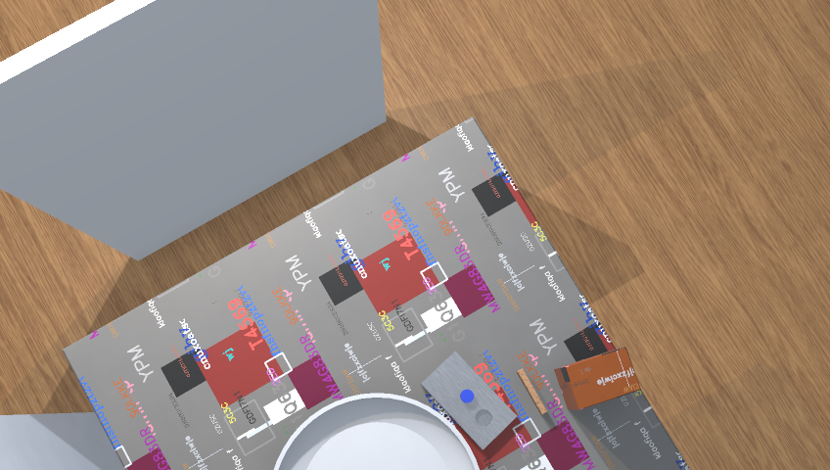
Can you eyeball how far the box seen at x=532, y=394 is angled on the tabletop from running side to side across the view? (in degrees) 61
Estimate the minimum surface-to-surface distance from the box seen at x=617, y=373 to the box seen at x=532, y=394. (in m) 0.02
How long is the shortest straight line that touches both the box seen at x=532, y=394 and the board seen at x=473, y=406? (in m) 0.02
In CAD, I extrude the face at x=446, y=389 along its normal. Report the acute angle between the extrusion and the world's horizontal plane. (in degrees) 90
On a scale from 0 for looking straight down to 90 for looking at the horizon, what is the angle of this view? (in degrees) 9
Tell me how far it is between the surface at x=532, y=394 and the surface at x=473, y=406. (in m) 0.06
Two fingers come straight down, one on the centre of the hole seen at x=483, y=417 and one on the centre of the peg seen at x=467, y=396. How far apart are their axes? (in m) 0.03
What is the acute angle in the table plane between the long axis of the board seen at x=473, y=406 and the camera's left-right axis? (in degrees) 47
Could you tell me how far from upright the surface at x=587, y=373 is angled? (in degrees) 90
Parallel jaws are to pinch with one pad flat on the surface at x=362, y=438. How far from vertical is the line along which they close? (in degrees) 0
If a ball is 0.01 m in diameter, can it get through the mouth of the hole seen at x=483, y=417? yes
